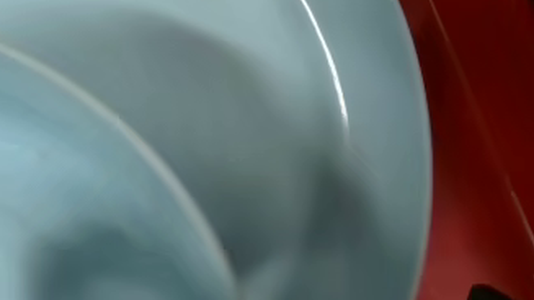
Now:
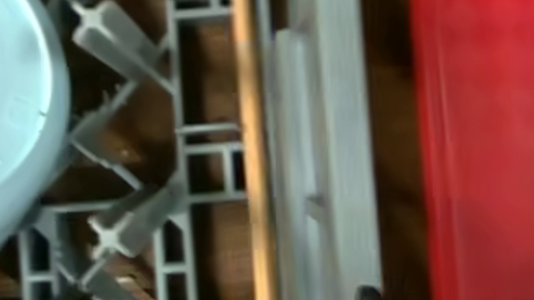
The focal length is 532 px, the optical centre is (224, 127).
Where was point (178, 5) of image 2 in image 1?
out of view
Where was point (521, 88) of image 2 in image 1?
out of view
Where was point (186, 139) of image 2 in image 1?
out of view
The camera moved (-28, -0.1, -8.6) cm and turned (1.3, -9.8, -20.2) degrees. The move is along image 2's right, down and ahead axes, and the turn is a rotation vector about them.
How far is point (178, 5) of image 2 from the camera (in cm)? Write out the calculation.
In image 1: out of view, so can't triangulate
Estimated depth ≈ 20.9 cm
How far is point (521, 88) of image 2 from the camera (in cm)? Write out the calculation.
In image 1: out of view, so can't triangulate
Estimated depth ≈ 21.4 cm
